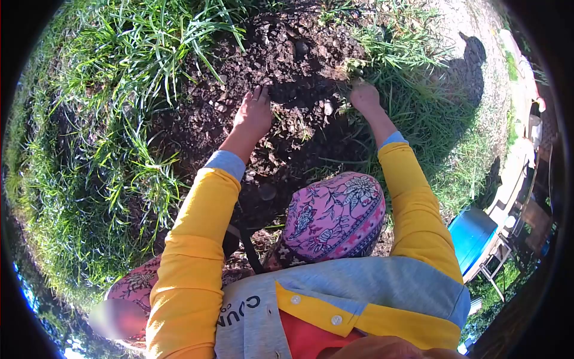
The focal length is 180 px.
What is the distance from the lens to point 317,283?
0.199 metres

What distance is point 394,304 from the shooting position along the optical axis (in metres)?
0.139

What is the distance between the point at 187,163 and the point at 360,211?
0.445m

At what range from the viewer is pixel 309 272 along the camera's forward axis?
0.216m

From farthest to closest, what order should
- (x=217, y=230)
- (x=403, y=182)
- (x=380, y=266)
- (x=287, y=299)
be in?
(x=403, y=182) → (x=217, y=230) → (x=380, y=266) → (x=287, y=299)

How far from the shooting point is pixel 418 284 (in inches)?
5.56

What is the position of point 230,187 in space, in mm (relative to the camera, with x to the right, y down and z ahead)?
(-82, 10, 274)

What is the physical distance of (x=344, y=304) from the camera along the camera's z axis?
0.155 m

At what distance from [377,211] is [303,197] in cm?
11.7

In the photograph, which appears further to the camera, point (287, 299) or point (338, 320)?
point (287, 299)

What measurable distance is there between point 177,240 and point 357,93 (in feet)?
1.538

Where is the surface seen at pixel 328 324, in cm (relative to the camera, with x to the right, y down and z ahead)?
(4.6, 15.1, 14.4)

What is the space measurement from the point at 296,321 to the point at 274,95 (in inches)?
18.09

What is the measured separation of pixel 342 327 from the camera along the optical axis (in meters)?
0.138

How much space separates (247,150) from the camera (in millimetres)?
331

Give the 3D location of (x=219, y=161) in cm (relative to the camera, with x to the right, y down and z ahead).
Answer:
(-10.5, -3.2, 28.5)

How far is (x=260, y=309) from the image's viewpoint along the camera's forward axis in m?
0.161

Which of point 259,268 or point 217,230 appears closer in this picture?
point 217,230

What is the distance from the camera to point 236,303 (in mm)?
178

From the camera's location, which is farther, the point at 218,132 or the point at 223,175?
the point at 218,132

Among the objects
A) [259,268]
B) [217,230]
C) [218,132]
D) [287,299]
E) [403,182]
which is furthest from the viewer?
[218,132]

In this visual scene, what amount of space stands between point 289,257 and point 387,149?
0.953 feet

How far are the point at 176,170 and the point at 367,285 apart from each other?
0.506 m
